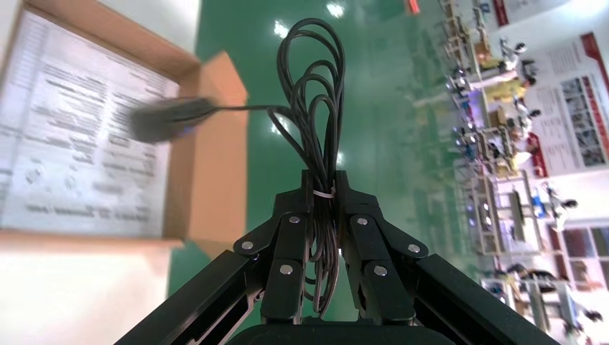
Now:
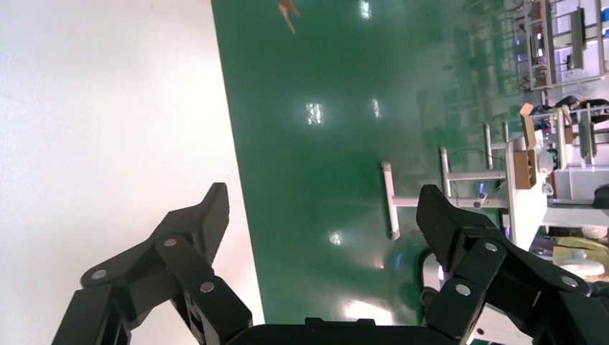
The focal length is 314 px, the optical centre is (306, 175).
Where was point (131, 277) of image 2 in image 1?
on the gripper
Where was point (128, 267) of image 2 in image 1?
on the gripper
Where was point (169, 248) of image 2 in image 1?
on the gripper
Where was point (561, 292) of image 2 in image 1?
on the gripper
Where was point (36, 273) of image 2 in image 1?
out of view
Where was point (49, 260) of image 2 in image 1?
out of view
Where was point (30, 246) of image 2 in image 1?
out of view
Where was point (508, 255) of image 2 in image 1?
on the gripper
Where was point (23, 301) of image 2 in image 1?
out of view
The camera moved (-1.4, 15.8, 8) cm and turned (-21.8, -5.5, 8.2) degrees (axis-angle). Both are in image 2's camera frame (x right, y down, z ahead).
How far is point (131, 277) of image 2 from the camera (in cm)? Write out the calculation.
Match in image 1: it moves with the camera, so can't triangulate
Depth by eye ~ 9.0 cm
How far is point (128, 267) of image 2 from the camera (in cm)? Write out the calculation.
Match in image 1: it moves with the camera, so can't triangulate
Depth by eye ~ 9.1 cm
